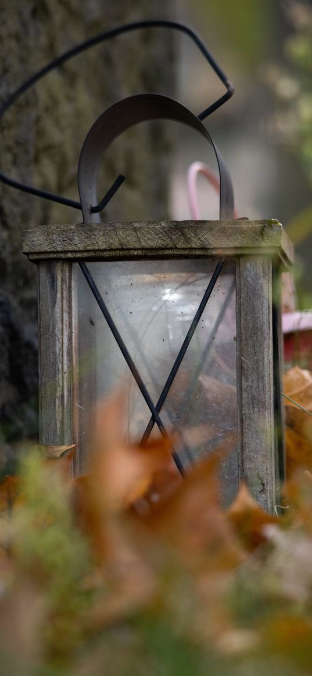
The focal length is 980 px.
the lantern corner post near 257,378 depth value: 58 centimeters
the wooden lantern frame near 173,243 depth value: 58 centimeters
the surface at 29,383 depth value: 79 centimeters
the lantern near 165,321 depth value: 60 centimeters
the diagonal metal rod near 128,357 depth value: 59 centimeters
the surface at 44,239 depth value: 59 centimeters
